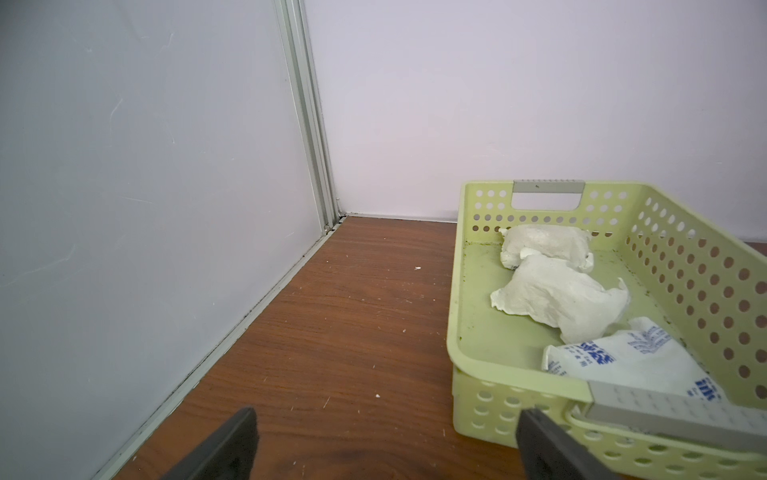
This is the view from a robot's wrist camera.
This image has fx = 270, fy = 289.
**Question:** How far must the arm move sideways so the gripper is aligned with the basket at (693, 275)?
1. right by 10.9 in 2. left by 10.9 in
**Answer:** 1

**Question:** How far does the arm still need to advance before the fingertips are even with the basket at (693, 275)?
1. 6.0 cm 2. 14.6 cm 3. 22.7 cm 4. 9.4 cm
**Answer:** 2

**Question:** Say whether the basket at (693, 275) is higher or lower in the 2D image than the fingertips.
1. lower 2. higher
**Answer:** 2

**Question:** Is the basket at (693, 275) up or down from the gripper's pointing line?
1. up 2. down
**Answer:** 2

